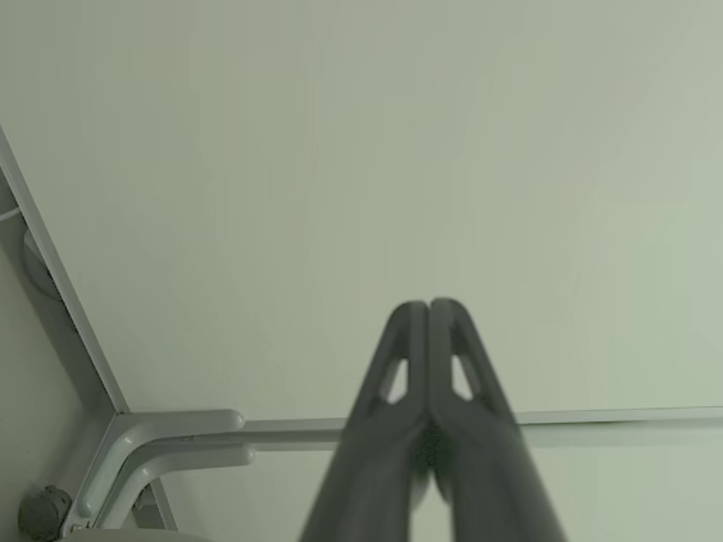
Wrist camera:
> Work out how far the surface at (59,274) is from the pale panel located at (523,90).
606 mm
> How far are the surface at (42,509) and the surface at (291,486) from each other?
356 mm
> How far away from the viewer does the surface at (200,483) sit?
1060 mm
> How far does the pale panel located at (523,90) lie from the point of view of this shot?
631 mm
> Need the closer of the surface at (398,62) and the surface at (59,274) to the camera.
the surface at (398,62)
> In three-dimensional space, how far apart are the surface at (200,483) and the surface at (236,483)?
60 mm
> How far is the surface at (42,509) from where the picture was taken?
841 mm
